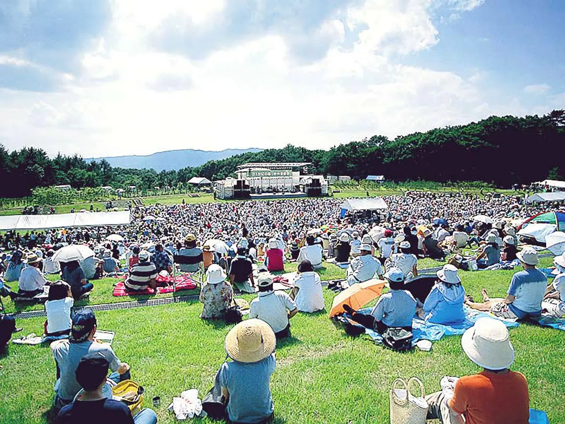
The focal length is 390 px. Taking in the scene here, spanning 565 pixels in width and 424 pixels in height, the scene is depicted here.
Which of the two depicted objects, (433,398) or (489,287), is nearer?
(433,398)

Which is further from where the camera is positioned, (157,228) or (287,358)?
(157,228)

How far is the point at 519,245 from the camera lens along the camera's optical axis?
1412cm

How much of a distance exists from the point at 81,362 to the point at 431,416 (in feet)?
9.21

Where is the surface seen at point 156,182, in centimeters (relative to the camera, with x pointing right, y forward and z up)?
(-2439, 7462, 568)

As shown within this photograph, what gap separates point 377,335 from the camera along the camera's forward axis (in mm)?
5176

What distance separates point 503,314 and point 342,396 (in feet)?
11.1

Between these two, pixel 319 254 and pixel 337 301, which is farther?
pixel 319 254

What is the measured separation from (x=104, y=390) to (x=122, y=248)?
569 inches

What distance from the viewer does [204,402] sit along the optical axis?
352cm

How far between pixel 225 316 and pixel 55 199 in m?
47.6

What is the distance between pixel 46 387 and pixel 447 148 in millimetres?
74273

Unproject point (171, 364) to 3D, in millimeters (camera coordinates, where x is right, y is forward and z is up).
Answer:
(-1323, 4613, -1825)

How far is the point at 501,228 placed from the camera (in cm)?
1455

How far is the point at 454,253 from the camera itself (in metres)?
12.8

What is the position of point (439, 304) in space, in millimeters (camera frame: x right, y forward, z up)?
(2315, 5688, -1364)

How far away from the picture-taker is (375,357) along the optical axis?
4648mm

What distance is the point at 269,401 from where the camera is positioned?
3.39m

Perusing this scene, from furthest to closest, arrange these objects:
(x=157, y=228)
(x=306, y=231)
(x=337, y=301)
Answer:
(x=157, y=228) > (x=306, y=231) > (x=337, y=301)

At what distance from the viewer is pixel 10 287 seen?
8.92m

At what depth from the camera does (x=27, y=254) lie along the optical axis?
8398 mm

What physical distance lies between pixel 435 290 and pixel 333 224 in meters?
19.6

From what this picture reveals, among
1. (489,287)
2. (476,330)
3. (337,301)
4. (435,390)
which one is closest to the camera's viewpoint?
(476,330)
